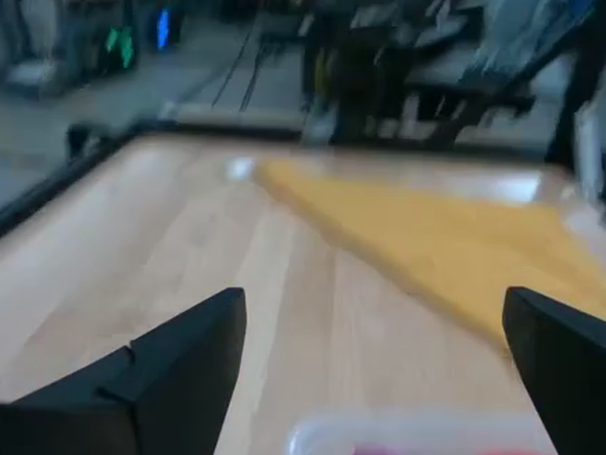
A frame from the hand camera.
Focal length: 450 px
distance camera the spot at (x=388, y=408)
30.4 cm
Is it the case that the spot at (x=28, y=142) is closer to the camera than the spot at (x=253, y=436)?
No
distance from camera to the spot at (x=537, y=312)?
8.8 cm
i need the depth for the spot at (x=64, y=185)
59.1 cm
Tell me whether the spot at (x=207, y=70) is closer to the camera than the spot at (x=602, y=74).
No
